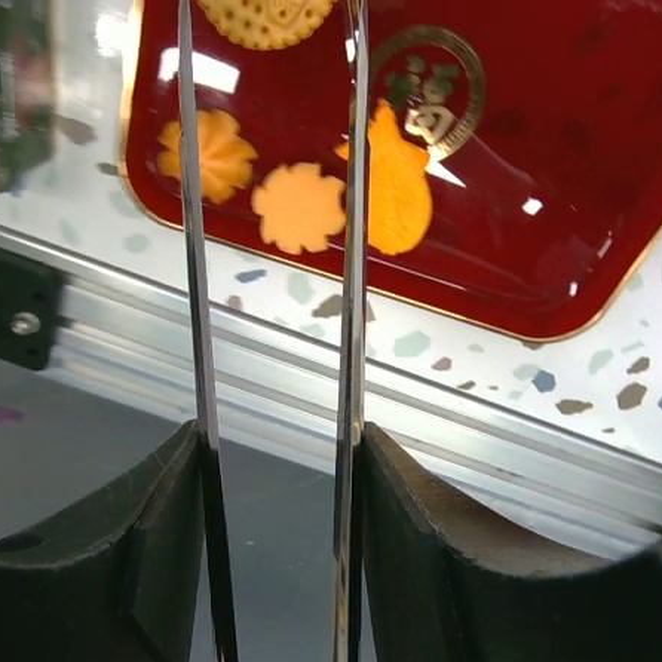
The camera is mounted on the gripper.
Query: left or right: which way should the red tray @ (591, 107) move to be centred horizontally in the shot?
Result: left
Query: From the camera's viewpoint, is the gripper to the left of the yellow cookie @ (251, 23)? Yes or no?
Result: no
